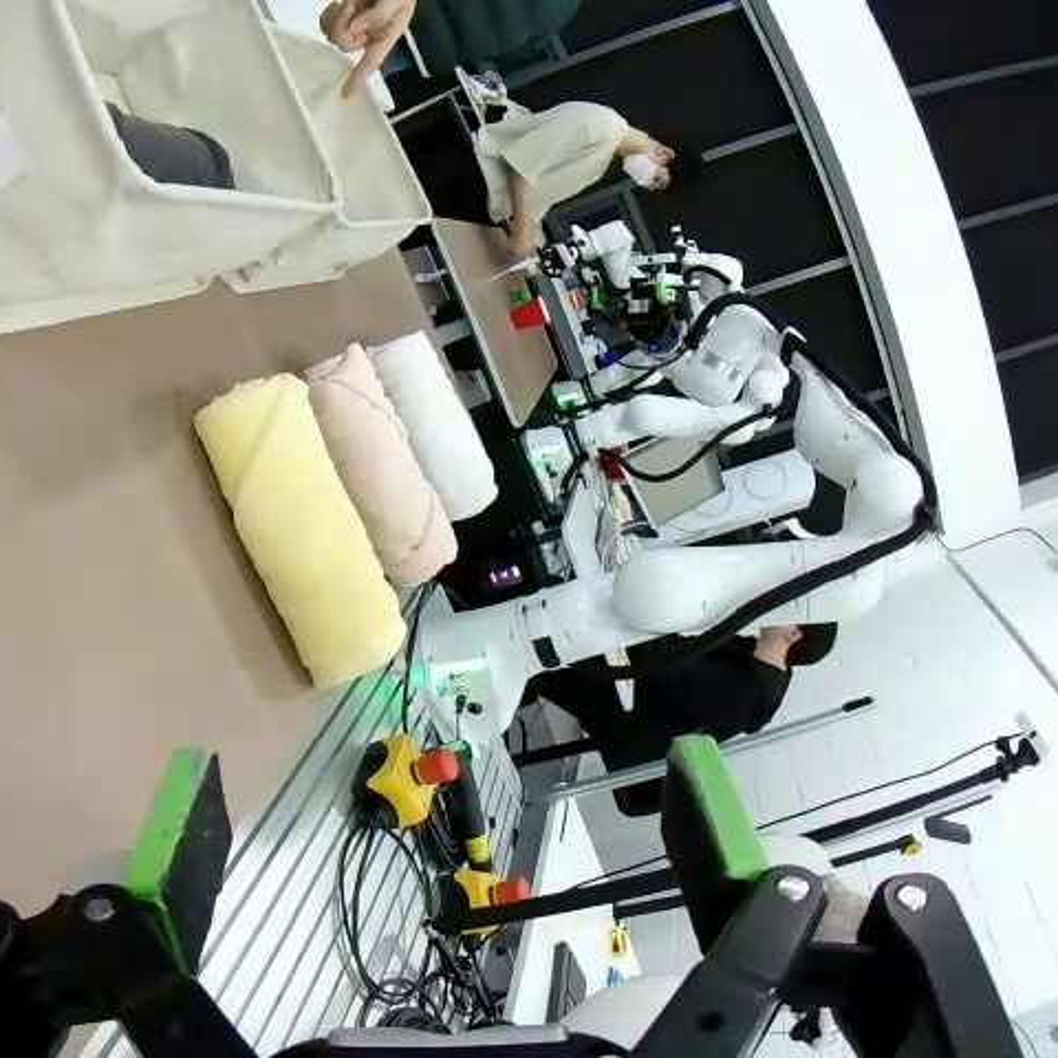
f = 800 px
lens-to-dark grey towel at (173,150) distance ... 45.5 centimeters
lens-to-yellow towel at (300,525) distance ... 52.0 centimeters
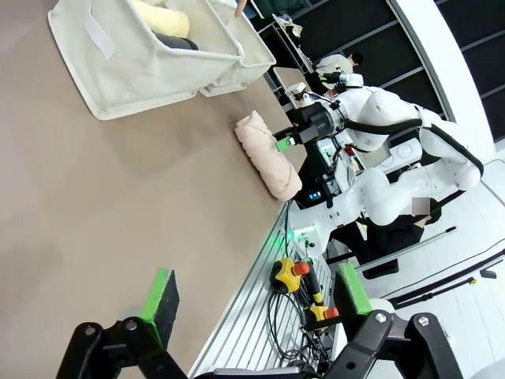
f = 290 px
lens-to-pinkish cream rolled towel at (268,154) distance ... 62.6 centimeters
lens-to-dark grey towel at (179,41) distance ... 44.0 centimeters
